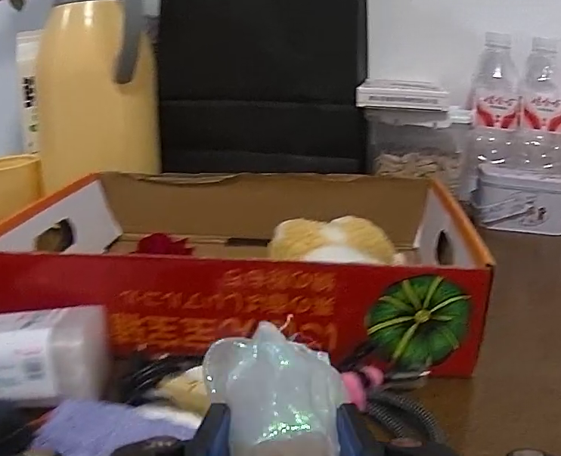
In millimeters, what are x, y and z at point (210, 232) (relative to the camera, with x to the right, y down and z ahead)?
(-68, 4, 543)

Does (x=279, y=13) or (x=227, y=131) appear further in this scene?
(x=227, y=131)

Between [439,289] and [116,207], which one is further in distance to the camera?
[116,207]

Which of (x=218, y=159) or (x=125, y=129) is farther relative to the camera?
(x=218, y=159)

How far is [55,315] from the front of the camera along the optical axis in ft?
0.96

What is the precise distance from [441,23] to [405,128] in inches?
7.40

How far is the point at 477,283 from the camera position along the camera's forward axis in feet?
0.96

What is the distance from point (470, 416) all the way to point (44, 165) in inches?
20.09

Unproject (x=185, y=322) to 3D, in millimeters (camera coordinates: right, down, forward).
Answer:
(-55, 54, 318)

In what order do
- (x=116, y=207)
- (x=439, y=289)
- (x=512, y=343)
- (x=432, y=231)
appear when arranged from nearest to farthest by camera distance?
(x=439, y=289)
(x=512, y=343)
(x=432, y=231)
(x=116, y=207)

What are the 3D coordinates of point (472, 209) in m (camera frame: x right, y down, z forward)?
(0.229, -0.025, 0.647)

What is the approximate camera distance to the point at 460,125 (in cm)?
58.7

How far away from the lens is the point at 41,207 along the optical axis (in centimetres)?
43.0

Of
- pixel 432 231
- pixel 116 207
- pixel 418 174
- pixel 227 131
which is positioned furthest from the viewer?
pixel 227 131

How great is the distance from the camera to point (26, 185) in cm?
59.7

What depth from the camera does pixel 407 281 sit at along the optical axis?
11.63 inches

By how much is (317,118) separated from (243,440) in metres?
0.56

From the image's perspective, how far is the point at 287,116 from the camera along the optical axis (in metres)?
0.65

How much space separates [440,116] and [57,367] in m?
0.46

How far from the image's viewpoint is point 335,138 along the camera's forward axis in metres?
0.64

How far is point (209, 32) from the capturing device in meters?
0.66

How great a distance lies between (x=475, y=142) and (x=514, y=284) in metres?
0.27

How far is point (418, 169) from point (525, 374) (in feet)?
1.10
